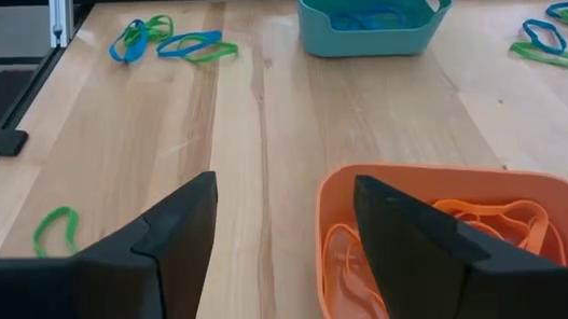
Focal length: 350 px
How much should the claw move across and up or down to aim at the turquoise basket at (x=397, y=32) (m)? Answer in a sentence.
Answer: Lining the jaws up with the turquoise basket at (x=397, y=32) requires a translation of 0.133 meters to the right and 0.021 meters up.
Need to know: does aligning with the small orange plastic basket at (x=432, y=183) require a leftward move of the jaws? True or false?
Answer: false
